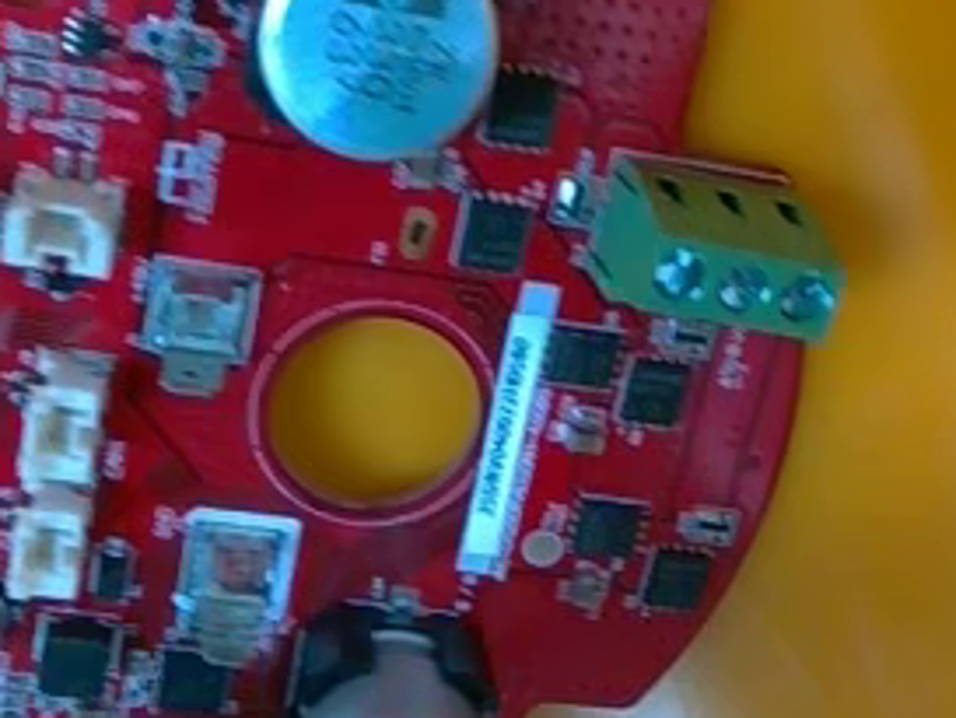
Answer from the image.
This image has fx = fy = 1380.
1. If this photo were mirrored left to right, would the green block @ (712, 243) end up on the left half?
yes
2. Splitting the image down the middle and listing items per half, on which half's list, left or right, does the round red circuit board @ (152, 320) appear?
left
